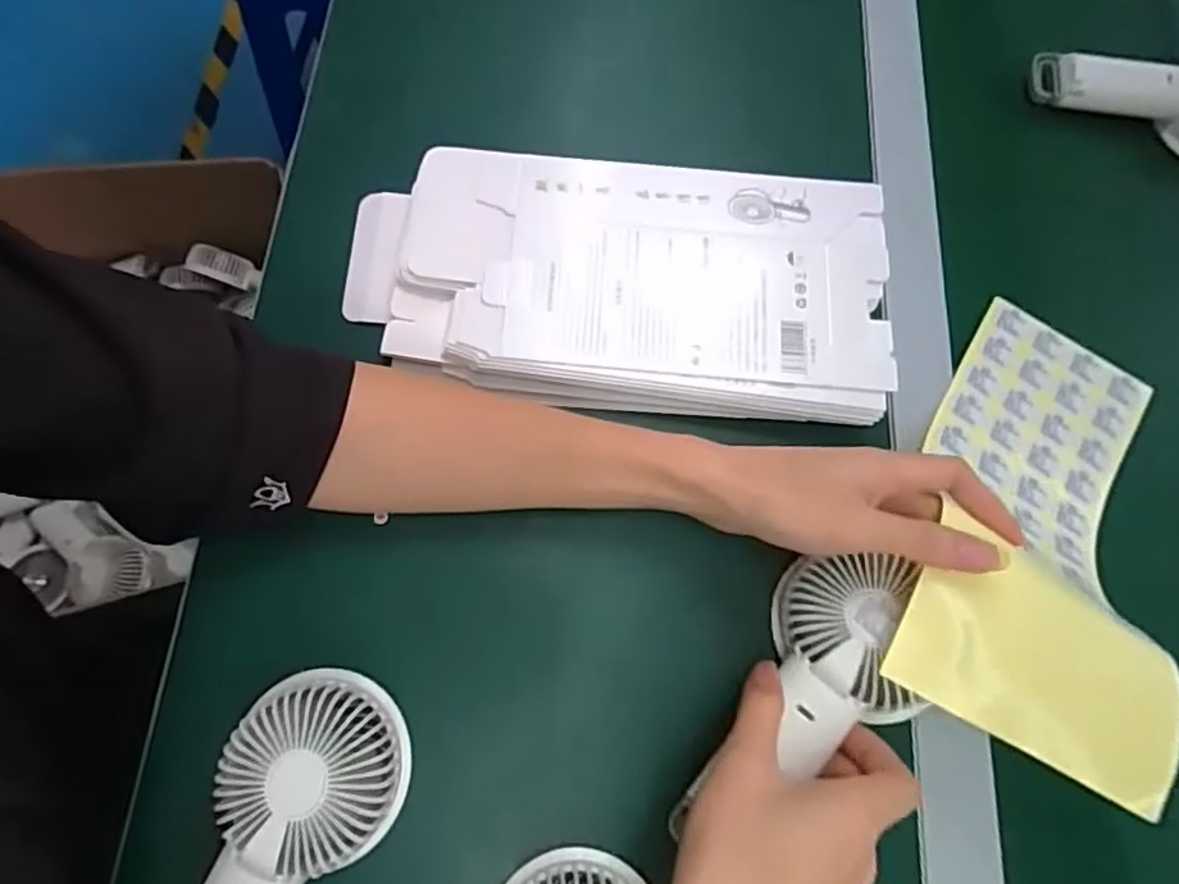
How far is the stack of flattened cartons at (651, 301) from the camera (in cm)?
44.5
